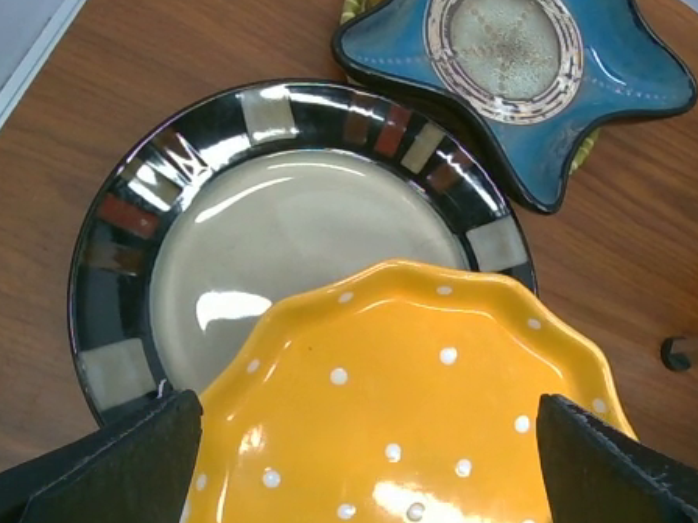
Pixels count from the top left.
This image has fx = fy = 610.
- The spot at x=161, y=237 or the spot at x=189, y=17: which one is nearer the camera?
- The spot at x=161, y=237 is closest.
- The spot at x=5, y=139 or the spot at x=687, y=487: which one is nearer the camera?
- The spot at x=687, y=487 is closest.
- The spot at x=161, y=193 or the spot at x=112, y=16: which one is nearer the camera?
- The spot at x=161, y=193 is closest.
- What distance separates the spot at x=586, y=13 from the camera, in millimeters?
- Depth: 378 mm.
